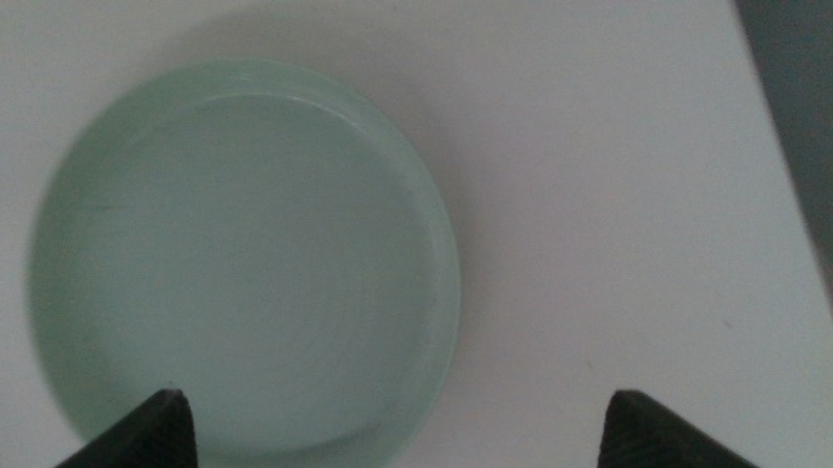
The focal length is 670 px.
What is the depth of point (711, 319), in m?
0.26
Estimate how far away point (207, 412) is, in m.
0.30
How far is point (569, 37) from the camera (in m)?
0.27
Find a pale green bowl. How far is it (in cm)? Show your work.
Location: (244, 281)
Edges: (61, 165), (433, 398)
Apparent span = √((433 − 61)² + (398 − 165)²) = 439 px
Physical span ≈ 19.9 cm
Distance = focal length × physical span / apparent span = 670 × 19.9 / 439 = 30.4 cm
